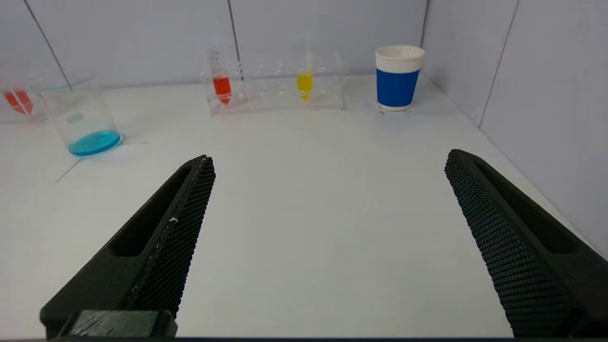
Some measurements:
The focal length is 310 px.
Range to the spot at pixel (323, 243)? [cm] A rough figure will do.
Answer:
30 cm
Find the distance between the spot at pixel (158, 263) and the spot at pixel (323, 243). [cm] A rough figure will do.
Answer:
23 cm
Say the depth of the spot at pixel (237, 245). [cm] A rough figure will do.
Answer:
30 cm
